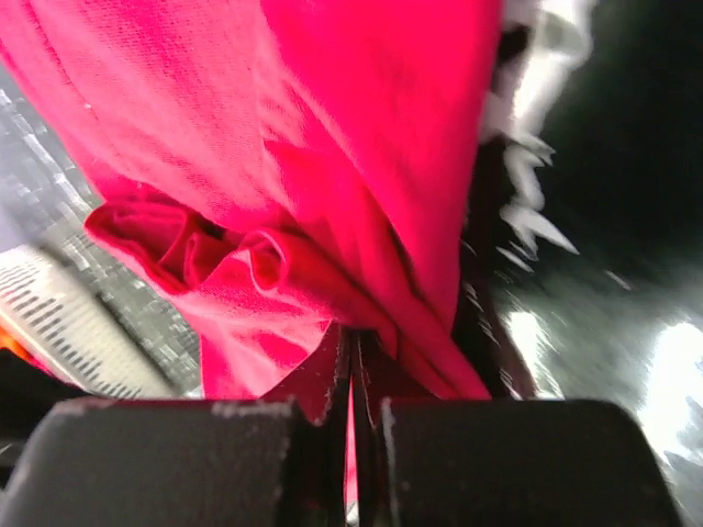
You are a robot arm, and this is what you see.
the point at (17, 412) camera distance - 24.0 cm
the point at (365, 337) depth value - 11.9 cm
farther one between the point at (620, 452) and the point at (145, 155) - the point at (145, 155)
